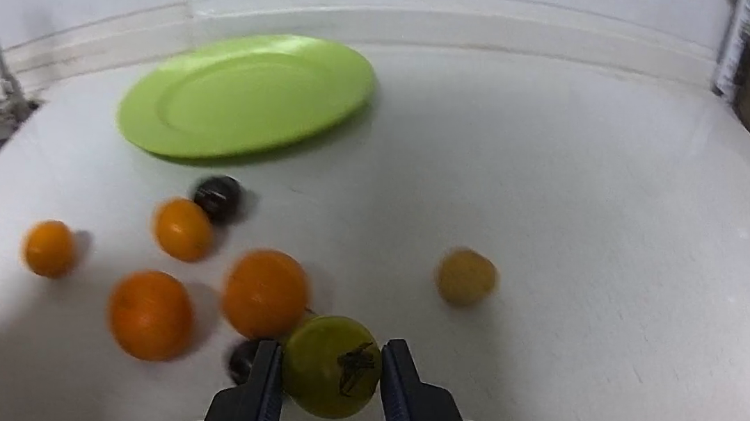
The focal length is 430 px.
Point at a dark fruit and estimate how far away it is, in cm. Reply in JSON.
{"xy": [219, 194], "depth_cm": 23.2}
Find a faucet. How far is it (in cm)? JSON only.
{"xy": [10, 103], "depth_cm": 38.4}
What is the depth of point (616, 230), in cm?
23.1
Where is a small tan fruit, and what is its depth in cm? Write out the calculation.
Position in the image: (466, 275)
Edges: (440, 294), (487, 259)
Apparent span = √((487 − 440)² + (294 − 259)²) = 59 px
Real span ≈ 2.7 cm
Distance from the camera = focal length × real span ÷ apparent span = 430 × 2.7 ÷ 59 = 19.7 cm
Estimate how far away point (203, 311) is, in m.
0.20
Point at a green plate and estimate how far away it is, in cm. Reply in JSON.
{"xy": [234, 96], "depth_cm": 35.0}
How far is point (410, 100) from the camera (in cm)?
34.5
